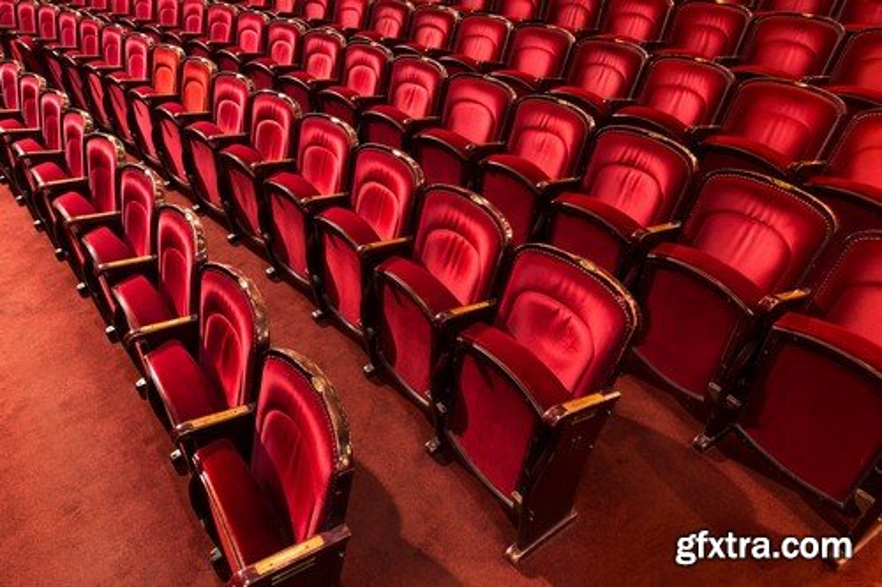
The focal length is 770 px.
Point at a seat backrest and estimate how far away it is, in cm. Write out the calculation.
Location: (300, 445)
Edge pixels: (288, 351), (313, 534)
Size in the image = √((313 − 288)² + (534 − 351)²) = 185 px
Physical size ≈ 45.2 cm
Distance from the camera = focal length × physical size / size in the image = 770 × 45.2 / 185 = 188.1 cm
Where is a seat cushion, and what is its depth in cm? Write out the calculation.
Location: (239, 506)
Edge pixels: (210, 443), (261, 557)
Size in the image = √((261 − 210)² + (557 − 443)²) = 125 px
Physical size ≈ 31.3 cm
Distance from the camera = focal length × physical size / size in the image = 770 × 31.3 / 125 = 192.8 cm
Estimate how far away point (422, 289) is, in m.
2.499
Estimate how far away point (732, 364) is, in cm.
244.3
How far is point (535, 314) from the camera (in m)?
2.388
